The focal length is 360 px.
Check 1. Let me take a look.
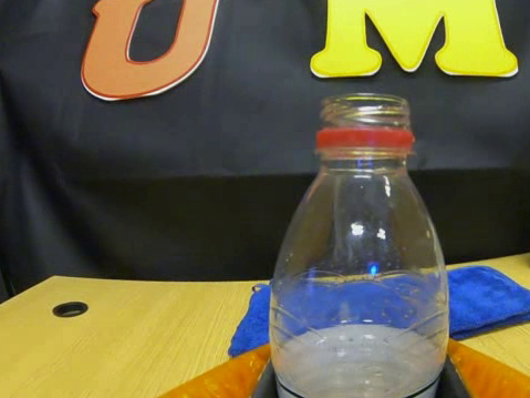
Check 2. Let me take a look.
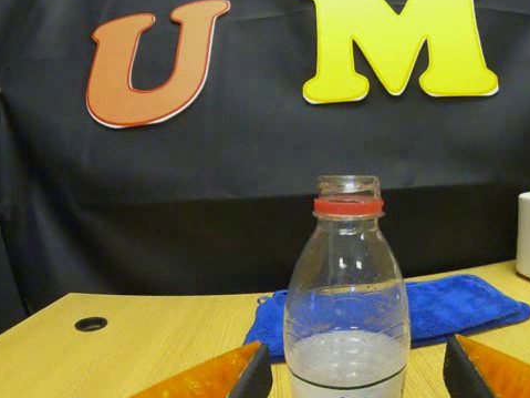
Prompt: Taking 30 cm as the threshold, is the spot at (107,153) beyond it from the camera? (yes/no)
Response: Yes

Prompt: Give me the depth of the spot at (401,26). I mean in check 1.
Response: 46.4 cm

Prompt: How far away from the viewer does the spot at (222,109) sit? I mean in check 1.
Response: 52.1 cm

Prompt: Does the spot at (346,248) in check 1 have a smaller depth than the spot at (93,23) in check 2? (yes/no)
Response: Yes

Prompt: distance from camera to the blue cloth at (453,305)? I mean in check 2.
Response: 36.0 cm

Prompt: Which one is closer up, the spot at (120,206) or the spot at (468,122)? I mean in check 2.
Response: The spot at (468,122)

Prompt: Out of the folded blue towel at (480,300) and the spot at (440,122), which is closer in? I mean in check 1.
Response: The folded blue towel at (480,300)

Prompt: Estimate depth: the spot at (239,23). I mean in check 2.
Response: 57.9 cm

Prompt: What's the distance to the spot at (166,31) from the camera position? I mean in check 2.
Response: 60.9 cm

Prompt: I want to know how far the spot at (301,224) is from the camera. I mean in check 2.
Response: 55.1 cm

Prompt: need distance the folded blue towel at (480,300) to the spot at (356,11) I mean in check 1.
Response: 50.5 cm

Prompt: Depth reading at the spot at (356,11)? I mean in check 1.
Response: 47.9 cm

